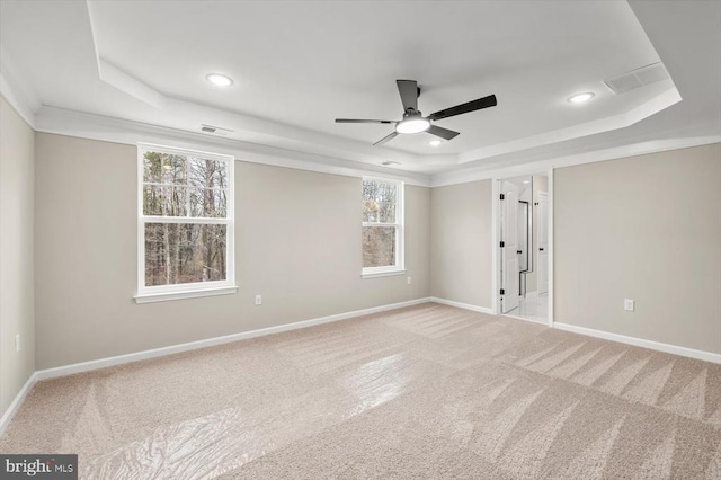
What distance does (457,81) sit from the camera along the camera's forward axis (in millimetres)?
2744

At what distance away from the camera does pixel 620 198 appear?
13.3ft

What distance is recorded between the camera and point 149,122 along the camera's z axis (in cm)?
331

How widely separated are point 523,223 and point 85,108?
6.90m

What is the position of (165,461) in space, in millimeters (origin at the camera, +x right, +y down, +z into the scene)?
(-1107, 1253, 1916)

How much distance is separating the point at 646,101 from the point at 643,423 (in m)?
2.77

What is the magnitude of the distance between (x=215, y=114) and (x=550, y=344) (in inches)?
176

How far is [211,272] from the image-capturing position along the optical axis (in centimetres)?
396

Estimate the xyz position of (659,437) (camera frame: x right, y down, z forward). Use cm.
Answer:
(189, 125, 214)

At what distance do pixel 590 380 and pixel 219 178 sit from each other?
4.31m

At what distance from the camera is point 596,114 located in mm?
3508

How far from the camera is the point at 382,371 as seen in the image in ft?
10.5

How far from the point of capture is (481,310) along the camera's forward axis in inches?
217

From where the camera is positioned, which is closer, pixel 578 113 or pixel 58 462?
pixel 58 462

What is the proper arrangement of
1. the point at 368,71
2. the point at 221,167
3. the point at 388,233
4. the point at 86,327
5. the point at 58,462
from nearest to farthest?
the point at 58,462 → the point at 368,71 → the point at 86,327 → the point at 221,167 → the point at 388,233

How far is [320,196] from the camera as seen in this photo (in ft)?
15.7

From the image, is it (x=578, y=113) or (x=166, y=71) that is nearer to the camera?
(x=166, y=71)

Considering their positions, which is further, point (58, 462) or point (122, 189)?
point (122, 189)

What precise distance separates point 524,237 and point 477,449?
5.64 meters

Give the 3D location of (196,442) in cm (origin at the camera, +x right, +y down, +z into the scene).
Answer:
(-101, 125, 209)

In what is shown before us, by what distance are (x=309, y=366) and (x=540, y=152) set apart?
12.9 ft

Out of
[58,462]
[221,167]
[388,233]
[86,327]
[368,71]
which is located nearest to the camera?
[58,462]

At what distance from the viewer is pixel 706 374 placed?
310 cm
